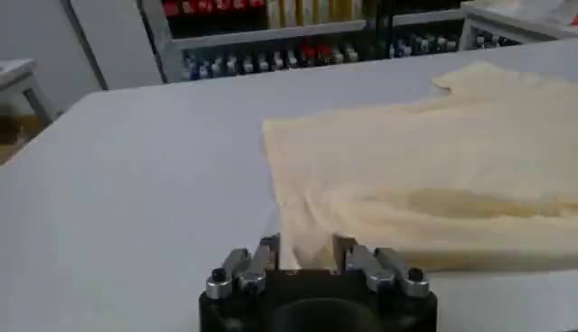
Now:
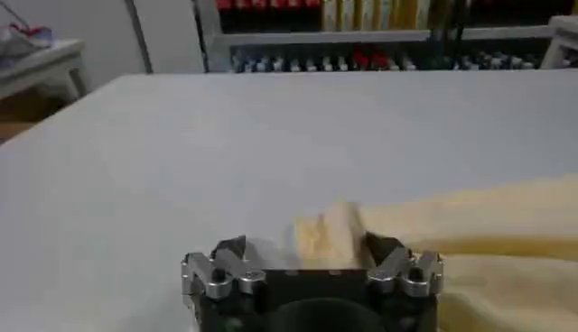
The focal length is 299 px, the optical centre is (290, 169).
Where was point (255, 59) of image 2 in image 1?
[208, 60]
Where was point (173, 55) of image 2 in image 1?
[125, 63]
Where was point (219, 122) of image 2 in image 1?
[188, 125]
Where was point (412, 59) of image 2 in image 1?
[353, 46]
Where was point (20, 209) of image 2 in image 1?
[43, 212]
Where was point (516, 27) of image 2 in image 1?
[436, 12]
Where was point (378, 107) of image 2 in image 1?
[316, 99]
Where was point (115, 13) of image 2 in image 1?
[55, 25]
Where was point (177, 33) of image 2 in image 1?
[125, 40]
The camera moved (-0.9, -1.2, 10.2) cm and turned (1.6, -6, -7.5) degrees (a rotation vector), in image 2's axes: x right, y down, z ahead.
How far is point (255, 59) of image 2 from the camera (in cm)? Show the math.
Match in image 1: (208, 60)
Lens distortion: small
Without the rotation = (208, 60) rotated by (-1.6, 6, 7.5) degrees = (255, 64)
Shift in y = 64 - 59 = 5 px, too small to triangulate
Depth by eye ≈ 144.5 cm
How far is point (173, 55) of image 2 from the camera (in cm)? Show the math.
Match in image 1: (125, 63)
Lens distortion: small
Without the rotation = (125, 63) rotated by (-1.6, 6, 7.5) degrees = (179, 60)
Shift in x = 179 - 173 = 6 px, too small to triangulate
Depth by eye ≈ 194.2 cm
